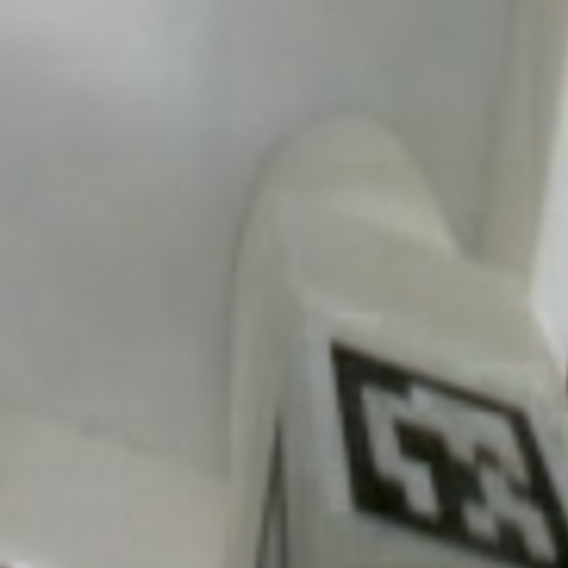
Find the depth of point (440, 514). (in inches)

3.0

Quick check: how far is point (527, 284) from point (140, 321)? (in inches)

2.3

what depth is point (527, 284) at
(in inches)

4.9

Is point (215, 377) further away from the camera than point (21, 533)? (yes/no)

yes

